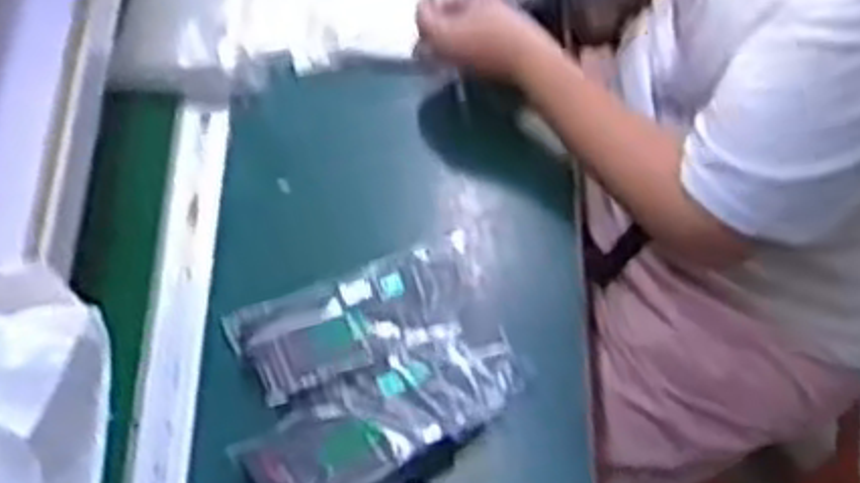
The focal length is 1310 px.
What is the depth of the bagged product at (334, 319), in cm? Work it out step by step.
Opposite edges: (240, 361), (475, 275)
Physical size ≈ 19.6 cm
Apparent size = √((475 − 240)² + (361 − 275)²) = 250 px
Depth = focal length × physical size ÷ apparent size = 1310 × 19.6 ÷ 250 = 102.7 cm
